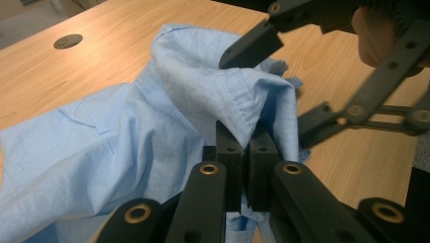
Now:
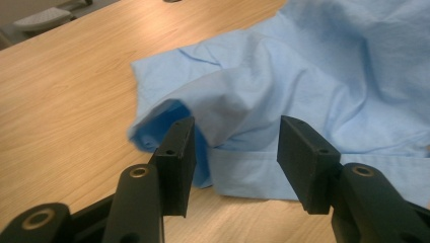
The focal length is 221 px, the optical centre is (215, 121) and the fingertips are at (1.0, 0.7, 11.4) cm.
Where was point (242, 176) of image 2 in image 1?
out of view
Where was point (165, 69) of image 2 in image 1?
[41, 136]
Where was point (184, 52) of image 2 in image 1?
[64, 112]
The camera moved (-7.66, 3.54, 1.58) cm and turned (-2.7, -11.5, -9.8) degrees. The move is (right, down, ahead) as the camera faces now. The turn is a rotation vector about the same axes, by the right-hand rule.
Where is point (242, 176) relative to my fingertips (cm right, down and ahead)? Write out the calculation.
In image 1: out of view, so can't triangulate
Depth ≈ 16.5 cm
Right of the camera = (x - centre x) * depth / focal length = (242 - 215) * 16.5 / 221 = 2.0 cm
Down from the camera = (y - centre y) * depth / focal length = (176 - 121) * 16.5 / 221 = 4.1 cm
Offset = (right, down, depth) - fingertips = (2.0, 4.1, 16.5) - (1.0, 0.7, 11.4) = (1.0, 3.4, 5.1) cm
Would the fingertips close on that exact spot? no
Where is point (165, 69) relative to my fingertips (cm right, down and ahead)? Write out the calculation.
In image 1: (41, 136)
Lens distortion: small
Without the rotation = (41, 136) rotated by (2.7, 11.5, 9.8) degrees = (104, 102)
Shift in x = 104 - 165 = -61 px
Pixels from centre = 104 - 215 = -111 px
Depth = (focal length * move right - pixels from centre * move ahead) / shift = (221 * (-7.66) - (-111) * 1.58) / (-61) = (-1692.86 - (-175.38)) / (-61) = -1517.48 / (-61) = 24.9 cm
Right of the camera = (x - centre x) * depth / focal length = (165 - 215) * 24.9 / 221 = -5.6 cm
Down from the camera = (y - centre y) * depth / focal length = (69 - 121) * 24.9 / 221 = -5.9 cm
Offset = (right, down, depth) - fingertips = (-5.6, -5.9, 24.9) - (1.0, 0.7, 11.4) = (-6.6, -6.6, 13.5) cm
Would the fingertips close on that exact spot? no
